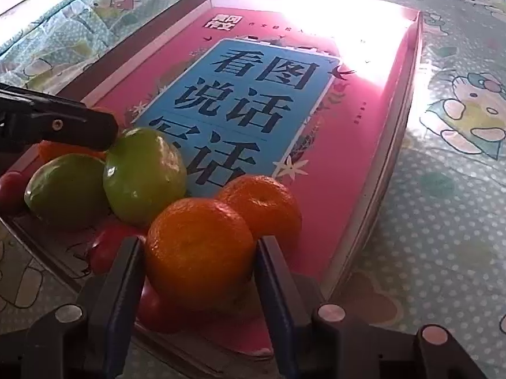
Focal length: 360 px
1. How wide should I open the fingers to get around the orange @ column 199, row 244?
1.4 in.
